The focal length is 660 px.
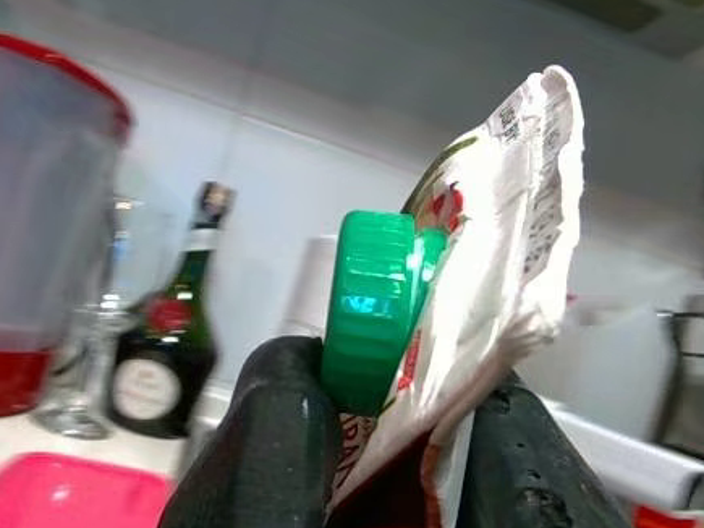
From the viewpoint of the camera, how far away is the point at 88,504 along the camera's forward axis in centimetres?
20.7

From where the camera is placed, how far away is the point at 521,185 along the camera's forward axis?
0.078m

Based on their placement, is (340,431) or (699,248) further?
(699,248)

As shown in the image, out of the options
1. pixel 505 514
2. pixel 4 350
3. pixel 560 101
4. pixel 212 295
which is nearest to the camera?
pixel 505 514

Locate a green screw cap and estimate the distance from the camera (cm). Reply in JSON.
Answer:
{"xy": [369, 310], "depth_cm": 7.7}

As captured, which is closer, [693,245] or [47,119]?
[47,119]

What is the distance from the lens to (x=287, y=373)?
0.077 m

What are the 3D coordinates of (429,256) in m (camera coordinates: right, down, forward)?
(0.009, -0.001, 0.081)

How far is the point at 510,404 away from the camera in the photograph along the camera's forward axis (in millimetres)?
73

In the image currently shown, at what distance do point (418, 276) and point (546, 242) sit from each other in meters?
0.018

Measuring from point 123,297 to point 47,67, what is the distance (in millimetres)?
195

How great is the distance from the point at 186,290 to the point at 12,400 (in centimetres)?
16.4

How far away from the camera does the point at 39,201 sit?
18.53 inches

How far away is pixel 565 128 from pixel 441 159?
25 mm

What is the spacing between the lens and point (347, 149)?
707 millimetres

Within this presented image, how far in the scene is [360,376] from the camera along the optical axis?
0.076 metres

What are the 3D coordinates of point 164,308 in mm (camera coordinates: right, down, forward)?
(-160, 38, 550)

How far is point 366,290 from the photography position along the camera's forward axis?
0.078 metres
